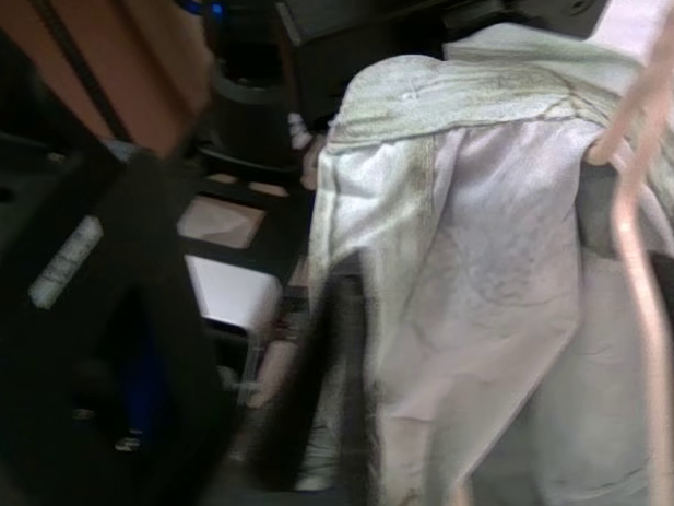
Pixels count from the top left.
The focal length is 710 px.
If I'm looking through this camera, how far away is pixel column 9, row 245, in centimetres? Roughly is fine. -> About 25 centimetres.
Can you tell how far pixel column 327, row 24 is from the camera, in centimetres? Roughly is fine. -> About 20 centimetres.
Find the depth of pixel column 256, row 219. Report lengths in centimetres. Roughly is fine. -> About 61 centimetres.
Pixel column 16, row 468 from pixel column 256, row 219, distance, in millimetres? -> About 355 millimetres.
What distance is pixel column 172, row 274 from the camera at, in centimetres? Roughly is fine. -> About 36 centimetres.
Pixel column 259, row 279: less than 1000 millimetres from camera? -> Yes.
